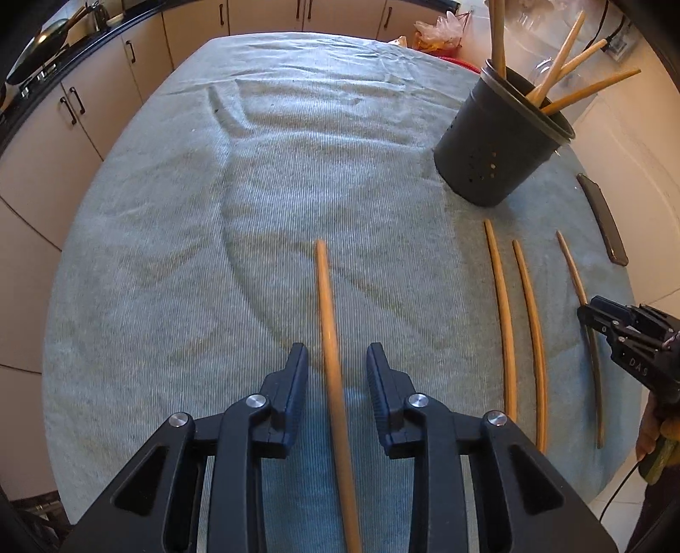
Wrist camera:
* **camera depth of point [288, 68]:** 22 centimetres
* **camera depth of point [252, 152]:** 17 centimetres
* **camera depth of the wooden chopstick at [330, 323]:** 13 centimetres
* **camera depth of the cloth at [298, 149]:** 17 centimetres
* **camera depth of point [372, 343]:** 12 centimetres
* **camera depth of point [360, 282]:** 15 centimetres
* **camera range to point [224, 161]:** 16 centimetres
